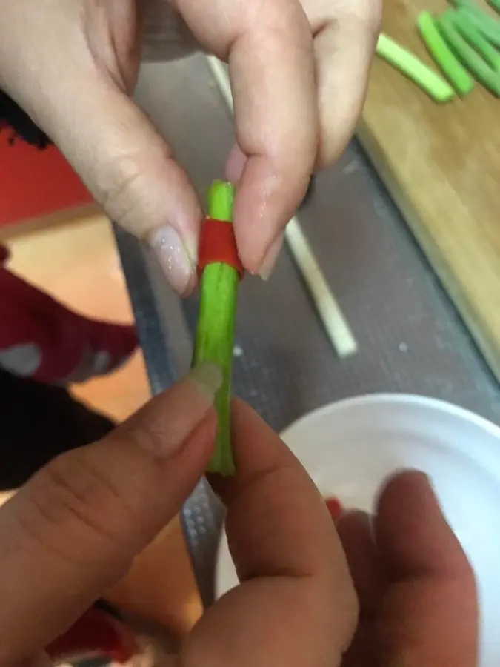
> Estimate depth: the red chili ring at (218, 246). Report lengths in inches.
8.0 inches
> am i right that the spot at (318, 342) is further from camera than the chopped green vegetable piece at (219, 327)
yes
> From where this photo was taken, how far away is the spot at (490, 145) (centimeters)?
29.2 centimeters
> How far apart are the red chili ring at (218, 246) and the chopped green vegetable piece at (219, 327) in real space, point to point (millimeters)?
16 millimeters
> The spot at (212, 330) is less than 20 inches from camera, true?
yes
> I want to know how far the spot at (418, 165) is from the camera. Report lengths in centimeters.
29.3 centimeters
